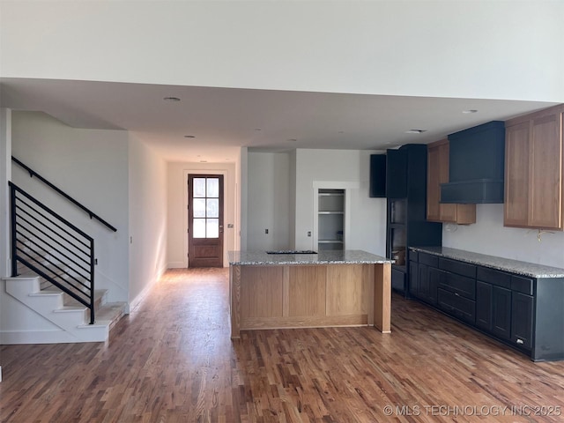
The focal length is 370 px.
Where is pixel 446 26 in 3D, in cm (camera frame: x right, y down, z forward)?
(145, -163, 328)

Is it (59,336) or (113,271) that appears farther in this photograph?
(113,271)

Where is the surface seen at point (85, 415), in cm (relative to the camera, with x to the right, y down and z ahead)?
(-138, 143, 261)

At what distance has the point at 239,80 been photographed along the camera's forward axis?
308 centimetres

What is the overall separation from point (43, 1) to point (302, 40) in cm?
208

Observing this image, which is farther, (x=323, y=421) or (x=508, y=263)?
(x=508, y=263)

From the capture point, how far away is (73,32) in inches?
117

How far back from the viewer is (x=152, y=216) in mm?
6676

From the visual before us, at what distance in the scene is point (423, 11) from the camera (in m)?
3.24

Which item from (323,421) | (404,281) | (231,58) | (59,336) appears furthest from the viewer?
(404,281)

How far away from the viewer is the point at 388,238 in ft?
20.9

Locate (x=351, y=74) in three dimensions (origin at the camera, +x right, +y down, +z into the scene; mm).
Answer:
(597, -1182, 3203)

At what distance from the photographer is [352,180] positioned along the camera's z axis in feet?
21.3

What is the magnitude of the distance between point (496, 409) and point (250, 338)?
2370mm

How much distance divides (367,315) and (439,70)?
288 centimetres

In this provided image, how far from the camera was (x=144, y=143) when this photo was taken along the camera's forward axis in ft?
19.0

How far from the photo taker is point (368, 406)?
2.73 metres

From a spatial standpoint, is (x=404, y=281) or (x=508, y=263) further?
(x=404, y=281)

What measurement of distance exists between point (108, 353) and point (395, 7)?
420 centimetres

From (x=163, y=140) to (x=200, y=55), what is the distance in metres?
2.81

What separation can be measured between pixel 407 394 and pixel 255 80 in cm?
280

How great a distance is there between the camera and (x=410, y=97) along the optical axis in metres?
3.32

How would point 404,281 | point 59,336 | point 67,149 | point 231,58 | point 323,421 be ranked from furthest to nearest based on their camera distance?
point 404,281, point 67,149, point 59,336, point 231,58, point 323,421
